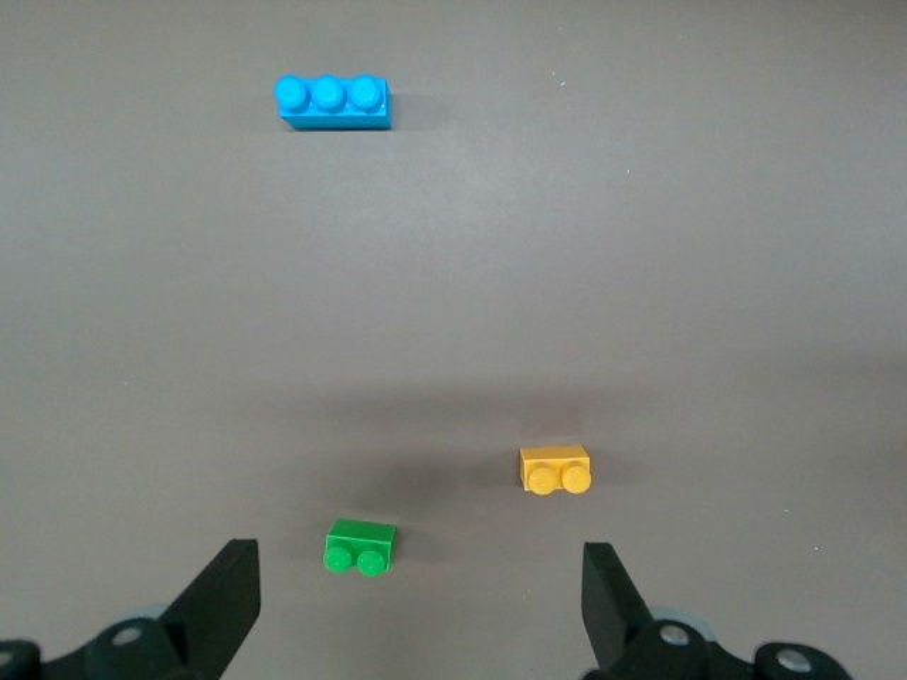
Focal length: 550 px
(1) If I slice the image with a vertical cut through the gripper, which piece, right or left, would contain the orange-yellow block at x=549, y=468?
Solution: right
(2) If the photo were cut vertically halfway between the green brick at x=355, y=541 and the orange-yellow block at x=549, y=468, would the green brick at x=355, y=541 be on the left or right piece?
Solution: left
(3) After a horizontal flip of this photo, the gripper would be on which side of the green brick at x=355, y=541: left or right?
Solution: left
